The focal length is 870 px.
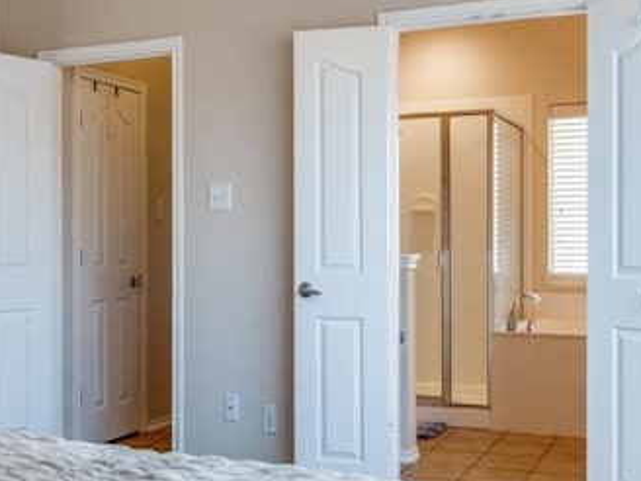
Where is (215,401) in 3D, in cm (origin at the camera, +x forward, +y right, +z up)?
(407, -49, -75)

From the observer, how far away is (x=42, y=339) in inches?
173

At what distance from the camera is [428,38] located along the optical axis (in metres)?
5.90

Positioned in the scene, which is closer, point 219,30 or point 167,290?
point 219,30

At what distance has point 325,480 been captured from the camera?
1610mm

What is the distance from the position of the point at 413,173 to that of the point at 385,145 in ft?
6.36

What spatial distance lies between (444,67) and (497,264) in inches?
56.0

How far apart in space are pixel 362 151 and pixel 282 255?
2.04 ft

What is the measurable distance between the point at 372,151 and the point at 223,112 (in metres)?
0.81

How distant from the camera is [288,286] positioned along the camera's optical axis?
3.94 meters

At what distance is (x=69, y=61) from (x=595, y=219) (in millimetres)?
2722

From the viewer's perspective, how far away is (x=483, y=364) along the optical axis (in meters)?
5.36

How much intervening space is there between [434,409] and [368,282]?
198 centimetres

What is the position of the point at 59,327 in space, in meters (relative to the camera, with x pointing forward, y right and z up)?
(4.53, -1.34, -0.45)

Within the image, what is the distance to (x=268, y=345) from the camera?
3971 mm

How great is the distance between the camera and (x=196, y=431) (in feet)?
13.5

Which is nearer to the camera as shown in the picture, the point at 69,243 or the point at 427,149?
the point at 69,243

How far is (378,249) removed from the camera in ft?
12.0

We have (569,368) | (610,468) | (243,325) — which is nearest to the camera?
(610,468)

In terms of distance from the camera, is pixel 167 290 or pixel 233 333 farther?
pixel 167 290

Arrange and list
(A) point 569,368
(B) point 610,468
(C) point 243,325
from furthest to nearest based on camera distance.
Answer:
(A) point 569,368 > (C) point 243,325 > (B) point 610,468

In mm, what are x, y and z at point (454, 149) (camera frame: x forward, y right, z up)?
(5460, 838, 568)

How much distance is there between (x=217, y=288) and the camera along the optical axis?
408 centimetres
